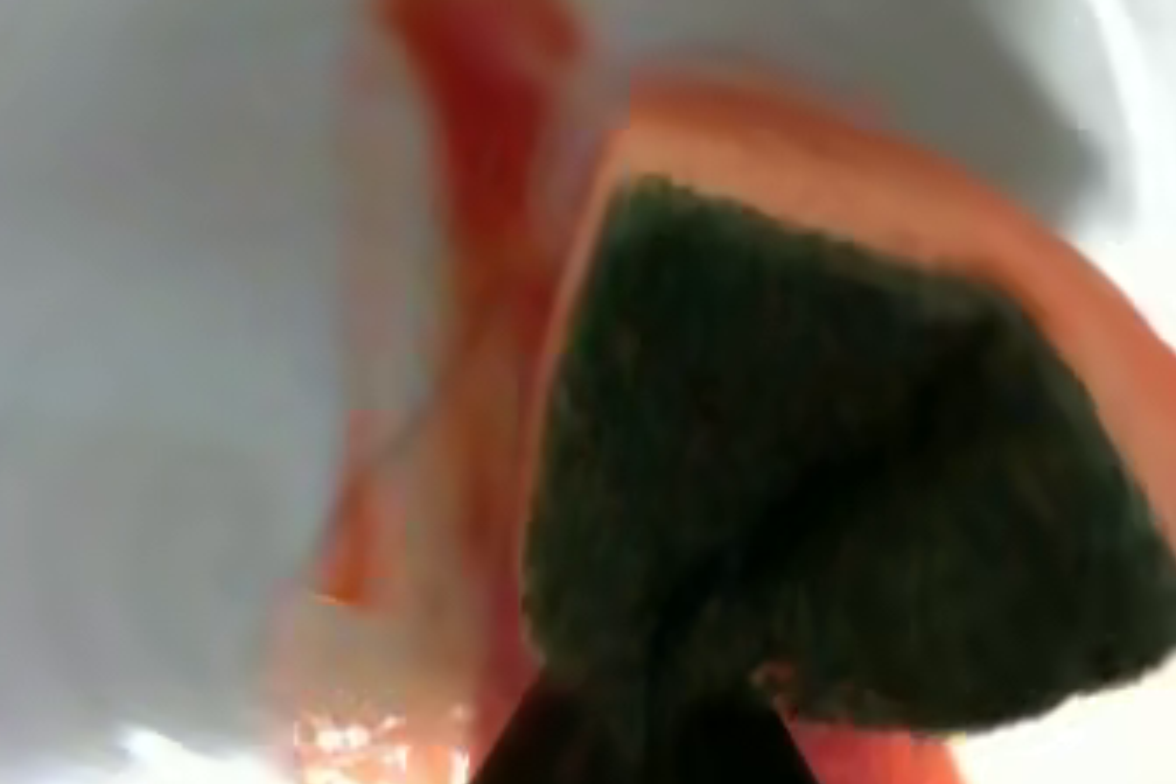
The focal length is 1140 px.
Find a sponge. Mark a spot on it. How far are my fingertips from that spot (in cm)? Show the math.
Where the fingertips would meet: at (630, 718), depth ≈ 9.5 cm
Sponge: at (845, 537), depth ≈ 8.9 cm
Forward = object depth - fingertip depth = 8.9 - 9.5 = -0.6 cm
Right of the fingertips ≈ 1.7 cm
Down from the fingertips ≈ -1.6 cm
Total distance = sqrt(forward^2 + right^2 + down^2) = sqrt((-0.6)^2 + 1.7^2 + (-1.6)^2) = 2.4 cm
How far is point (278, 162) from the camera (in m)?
0.087
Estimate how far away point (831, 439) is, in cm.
8.7
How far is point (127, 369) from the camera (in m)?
0.088
